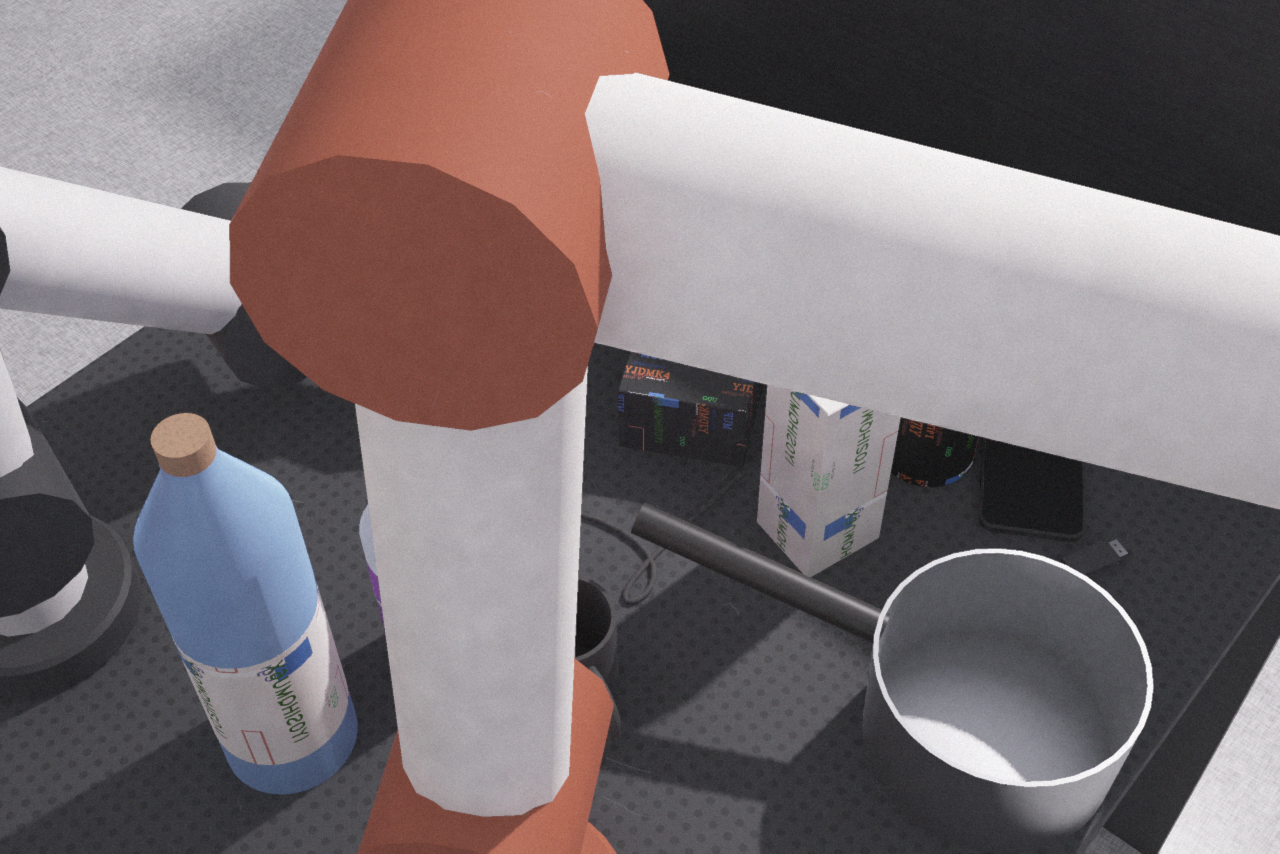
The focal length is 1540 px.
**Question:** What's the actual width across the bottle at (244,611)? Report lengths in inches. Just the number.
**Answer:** 3.4

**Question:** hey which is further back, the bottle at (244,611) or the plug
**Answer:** plug

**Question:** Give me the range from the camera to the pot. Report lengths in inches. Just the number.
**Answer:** 41.1

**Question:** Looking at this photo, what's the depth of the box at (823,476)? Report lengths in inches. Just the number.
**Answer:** 40.1

